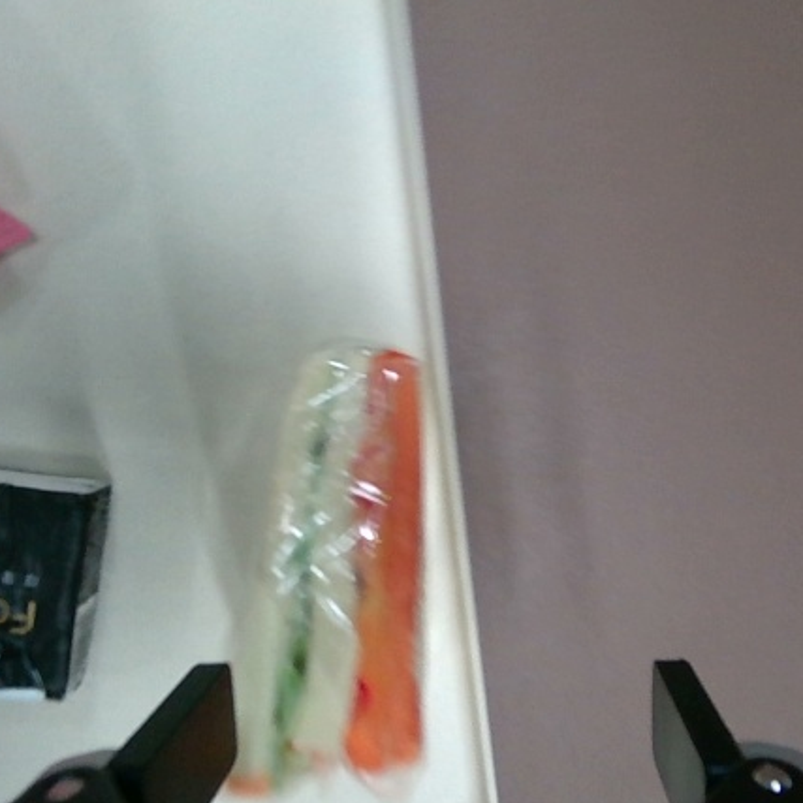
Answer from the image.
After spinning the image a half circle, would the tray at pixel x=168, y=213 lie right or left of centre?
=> right
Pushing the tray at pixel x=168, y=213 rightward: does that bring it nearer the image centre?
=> yes
